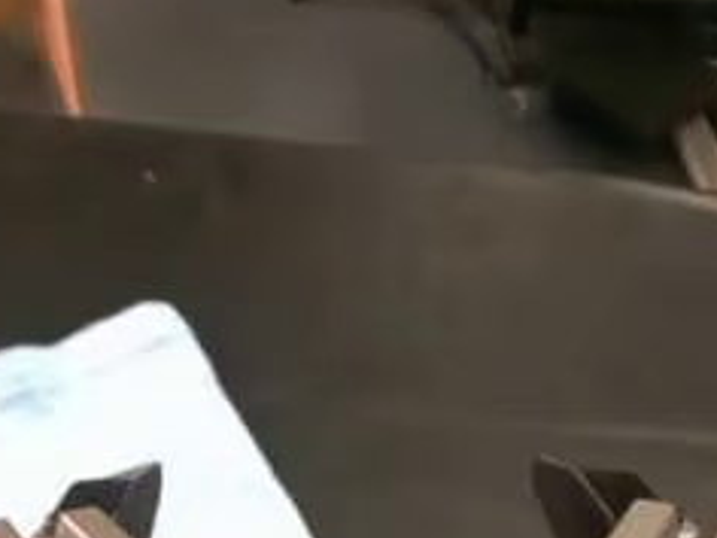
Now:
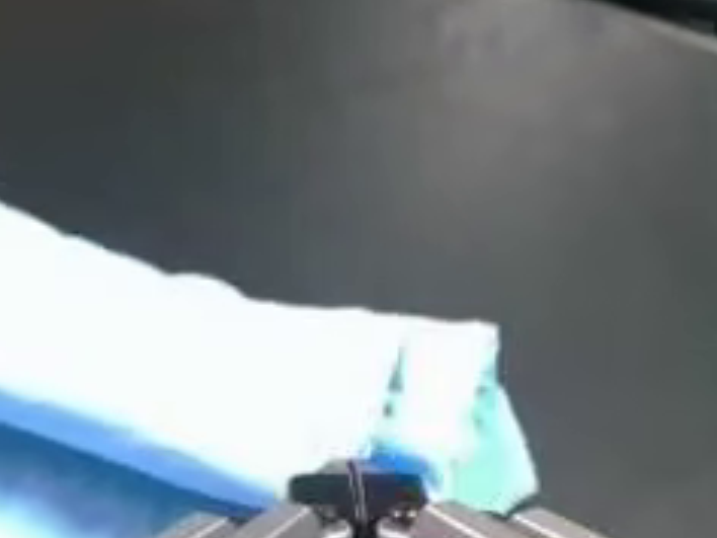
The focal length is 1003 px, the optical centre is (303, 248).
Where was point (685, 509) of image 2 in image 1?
out of view
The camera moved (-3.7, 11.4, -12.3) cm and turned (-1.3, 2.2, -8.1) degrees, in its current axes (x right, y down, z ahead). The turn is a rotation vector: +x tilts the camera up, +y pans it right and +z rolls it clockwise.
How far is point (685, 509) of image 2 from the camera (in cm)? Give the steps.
Match in image 1: out of view, so can't triangulate
Depth ≈ 29.9 cm
